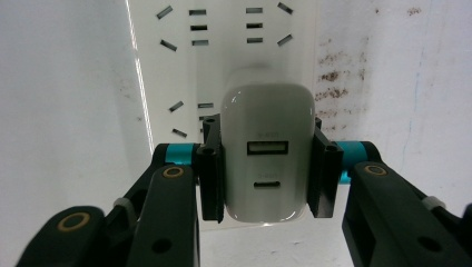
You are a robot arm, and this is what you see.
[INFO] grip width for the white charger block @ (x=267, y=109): 3.1 cm
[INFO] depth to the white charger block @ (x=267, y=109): 8.2 cm
